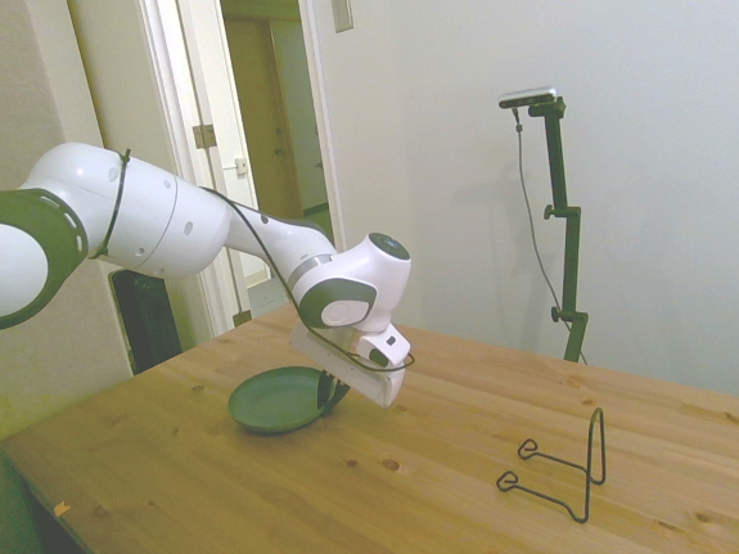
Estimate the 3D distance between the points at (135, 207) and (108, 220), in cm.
2.5
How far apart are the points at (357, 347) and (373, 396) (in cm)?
9.7
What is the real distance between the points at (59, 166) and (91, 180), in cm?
2.7
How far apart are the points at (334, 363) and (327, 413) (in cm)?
10.9
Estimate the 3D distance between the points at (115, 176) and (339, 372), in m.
0.479
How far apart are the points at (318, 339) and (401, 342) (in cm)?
13.6
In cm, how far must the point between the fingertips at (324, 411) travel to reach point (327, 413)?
1.9
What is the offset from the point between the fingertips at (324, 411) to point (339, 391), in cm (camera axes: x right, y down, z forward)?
2.9, -4.8, -4.5
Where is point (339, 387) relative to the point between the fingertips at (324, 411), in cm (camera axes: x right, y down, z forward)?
2.9, -5.5, -4.7
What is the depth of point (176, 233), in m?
0.492
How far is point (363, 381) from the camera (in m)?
0.794
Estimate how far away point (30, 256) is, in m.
0.366
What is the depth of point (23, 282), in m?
0.363
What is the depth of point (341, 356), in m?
0.803
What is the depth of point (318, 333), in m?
0.813
